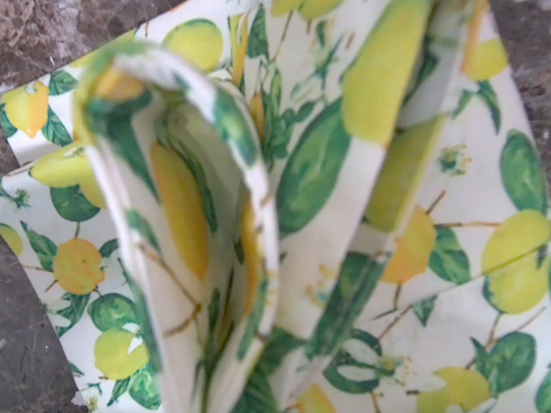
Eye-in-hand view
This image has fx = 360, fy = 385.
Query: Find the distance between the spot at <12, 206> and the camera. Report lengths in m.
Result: Approx. 0.154 m.
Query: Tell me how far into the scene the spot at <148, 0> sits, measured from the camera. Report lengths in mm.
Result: Approx. 152 mm.
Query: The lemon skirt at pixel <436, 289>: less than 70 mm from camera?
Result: No.
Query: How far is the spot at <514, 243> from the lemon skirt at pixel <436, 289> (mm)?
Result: Approx. 30 mm.
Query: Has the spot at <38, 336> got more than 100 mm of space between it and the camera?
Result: Yes.
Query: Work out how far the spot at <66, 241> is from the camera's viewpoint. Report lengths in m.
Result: Approx. 0.154 m.
